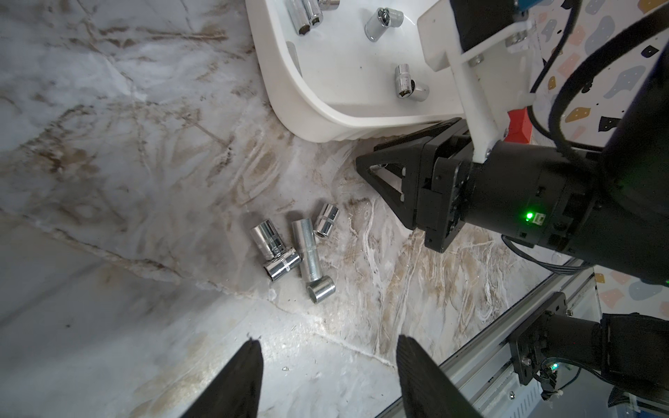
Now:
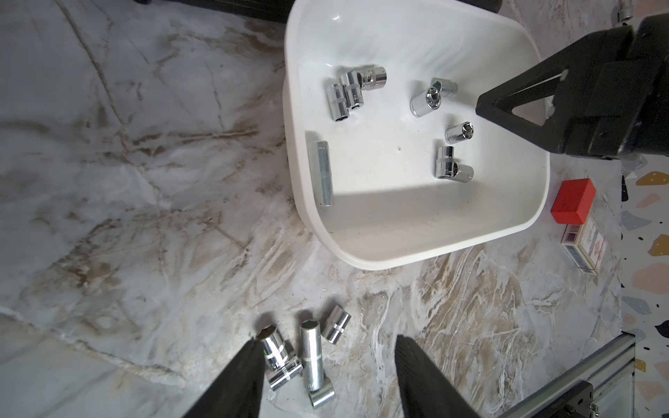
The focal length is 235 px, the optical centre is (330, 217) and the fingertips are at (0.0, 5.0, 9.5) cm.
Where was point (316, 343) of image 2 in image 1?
[309, 235]
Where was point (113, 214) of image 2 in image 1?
[85, 100]
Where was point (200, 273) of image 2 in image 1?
[184, 168]
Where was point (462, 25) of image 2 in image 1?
out of view
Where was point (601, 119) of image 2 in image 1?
out of view
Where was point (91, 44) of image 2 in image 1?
out of view
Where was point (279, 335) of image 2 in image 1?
[273, 225]
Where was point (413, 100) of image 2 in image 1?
[366, 25]
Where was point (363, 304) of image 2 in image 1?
[349, 209]
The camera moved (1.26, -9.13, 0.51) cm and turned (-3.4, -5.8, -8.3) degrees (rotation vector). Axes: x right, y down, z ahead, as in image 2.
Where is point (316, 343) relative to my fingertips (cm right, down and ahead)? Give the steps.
Match in image 1: (309, 235)
Lens distortion: small
With the camera's turn undone = (309, 235) rotated by (3.4, 5.8, 8.3) degrees = (331, 220)
Disparity in y = 220 - 343 = -123 px
Pixels from centre = 220 - 217 = 3 px
Depth = (focal length * move down - pixels from centre * move ahead) / disparity = (235 * (-9.13) - 3 * 0.51) / (-123) = (-2145.55 - 1.53) / (-123) = -2147.08 / (-123) = 17.5 cm
Right of the camera: about -1.1 cm
Down from the camera: about 8.8 cm
From the fingertips = (right, down, depth) - fingertips = (-1.1, 8.8, 17.5) - (0.0, 5.0, 9.5) = (-1.1, 3.8, 8.0) cm
Would the fingertips close on that exact spot? no
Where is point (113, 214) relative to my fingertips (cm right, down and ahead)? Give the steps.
Match in image 1: (85, 100)
Lens distortion: small
With the camera's turn undone = (85, 100) rotated by (3.4, 5.8, 8.3) degrees = (141, 63)
Disparity in y = 63 - 214 = -151 px
Pixels from centre = 63 - 217 = -154 px
Depth = (focal length * move down - pixels from centre * move ahead) / disparity = (235 * (-9.13) - (-154) * 0.51) / (-151) = (-2145.55 - (-78.54)) / (-151) = -2067.01 / (-151) = 13.7 cm
Right of the camera = (x - centre x) * depth / focal length = (113 - 330) * 13.7 / 235 = -12.7 cm
Down from the camera = (y - centre y) * depth / focal length = (214 - 217) * 13.7 / 235 = -0.2 cm
From the fingertips = (right, down, depth) - fingertips = (-12.7, -0.2, 13.7) - (0.0, 5.0, 9.5) = (-12.7, -5.2, 4.2) cm
Would the fingertips close on that exact spot? no
